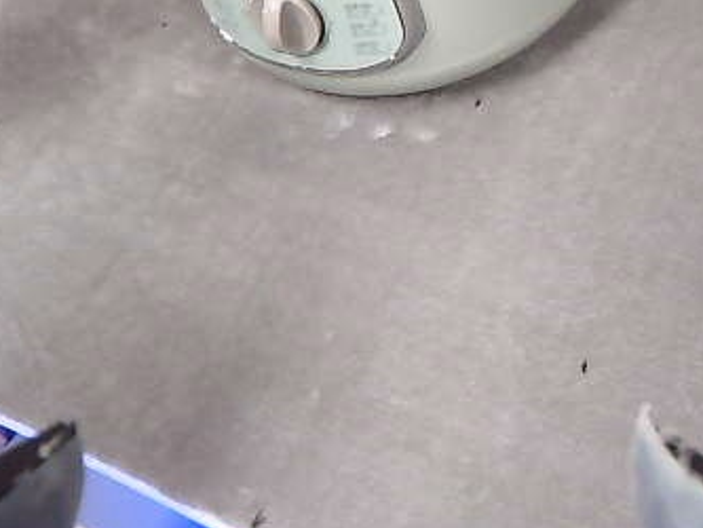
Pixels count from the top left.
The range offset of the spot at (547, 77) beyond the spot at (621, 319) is 79 millimetres.
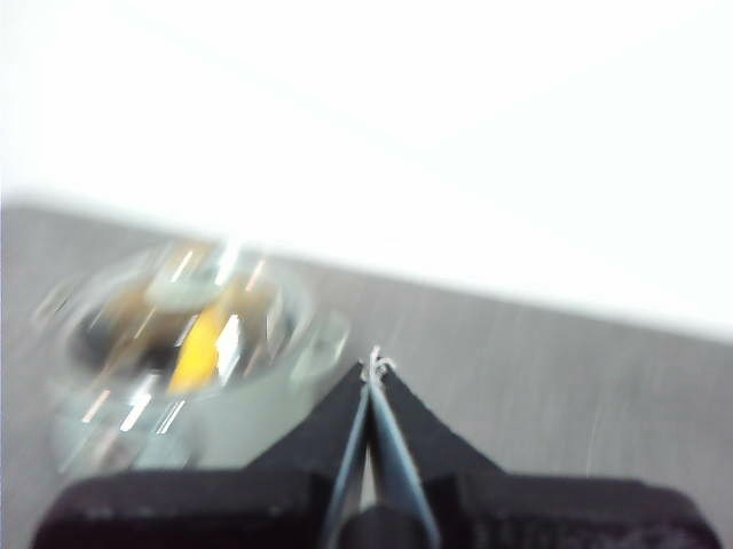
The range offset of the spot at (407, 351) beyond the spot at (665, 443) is 117 millimetres.
